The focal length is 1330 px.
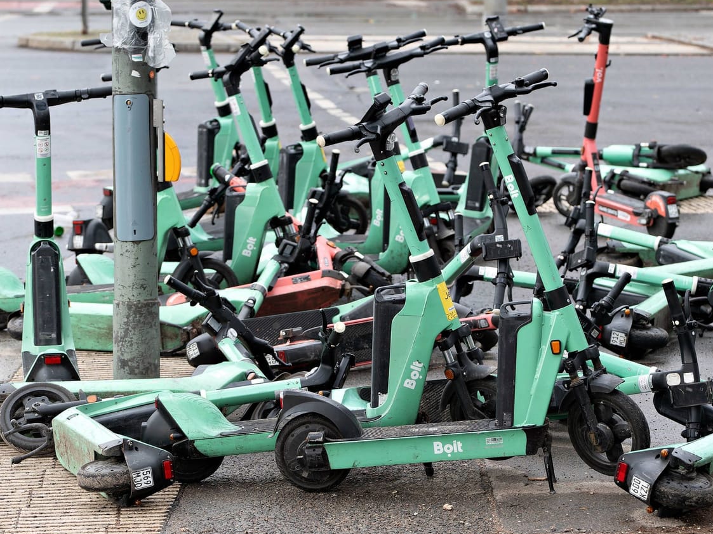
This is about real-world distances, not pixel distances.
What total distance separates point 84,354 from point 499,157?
2995 mm

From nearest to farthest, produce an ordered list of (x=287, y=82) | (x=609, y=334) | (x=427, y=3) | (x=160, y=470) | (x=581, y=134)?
(x=160, y=470) → (x=609, y=334) → (x=581, y=134) → (x=287, y=82) → (x=427, y=3)

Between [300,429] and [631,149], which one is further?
[631,149]

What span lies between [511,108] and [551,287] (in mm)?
8895

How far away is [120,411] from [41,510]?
21.8 inches

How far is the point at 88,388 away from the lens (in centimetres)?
575

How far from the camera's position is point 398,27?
24776mm

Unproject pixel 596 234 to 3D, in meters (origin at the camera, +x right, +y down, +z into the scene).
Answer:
(1.26, -0.17, 6.90)

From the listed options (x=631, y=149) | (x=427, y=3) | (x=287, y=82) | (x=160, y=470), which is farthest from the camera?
(x=427, y=3)

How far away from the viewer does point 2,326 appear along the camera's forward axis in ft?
25.1

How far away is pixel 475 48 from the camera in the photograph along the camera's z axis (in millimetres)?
22024

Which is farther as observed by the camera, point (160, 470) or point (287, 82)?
point (287, 82)

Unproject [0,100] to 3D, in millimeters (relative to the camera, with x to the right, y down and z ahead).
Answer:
(-1629, -765, 6159)

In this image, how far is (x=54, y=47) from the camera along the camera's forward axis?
21.5m

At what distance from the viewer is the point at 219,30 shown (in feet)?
29.6

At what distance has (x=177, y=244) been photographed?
794 cm

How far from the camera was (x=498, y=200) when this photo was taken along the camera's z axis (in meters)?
5.93

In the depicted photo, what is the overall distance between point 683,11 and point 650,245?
21188 mm

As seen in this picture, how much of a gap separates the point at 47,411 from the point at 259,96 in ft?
12.8

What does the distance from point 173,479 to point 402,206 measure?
143 centimetres

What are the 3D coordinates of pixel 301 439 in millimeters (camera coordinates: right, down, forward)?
(-211, 661, 5111)

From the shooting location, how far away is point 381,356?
17.7 feet
